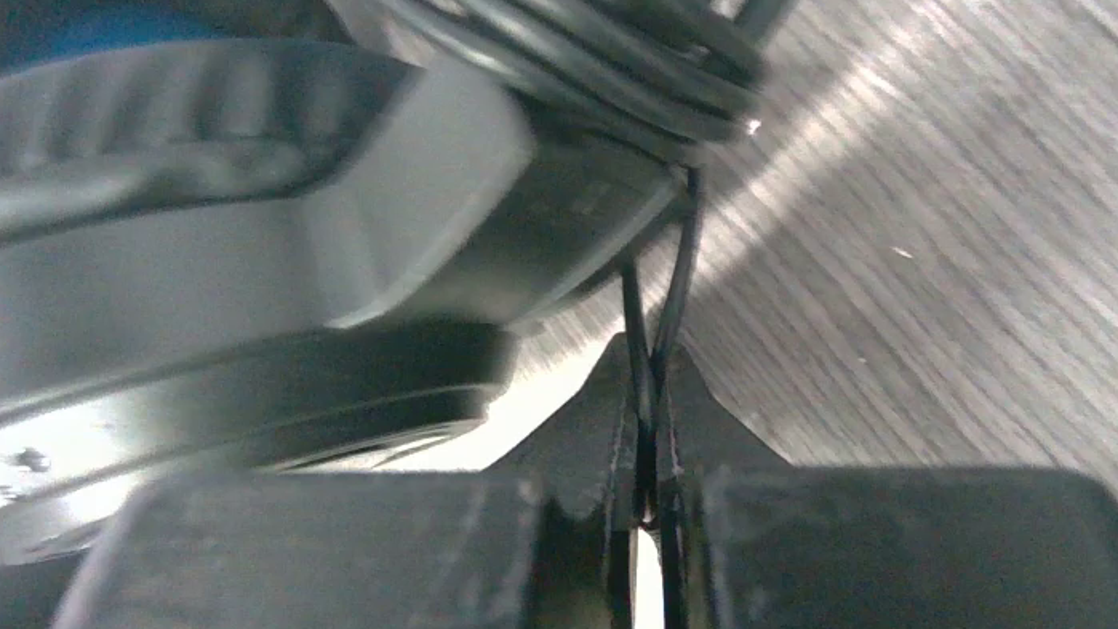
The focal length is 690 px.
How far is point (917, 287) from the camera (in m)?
0.12
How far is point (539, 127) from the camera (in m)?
0.07
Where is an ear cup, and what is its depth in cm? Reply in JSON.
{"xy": [184, 122], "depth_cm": 7.9}
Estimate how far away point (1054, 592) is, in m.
0.03
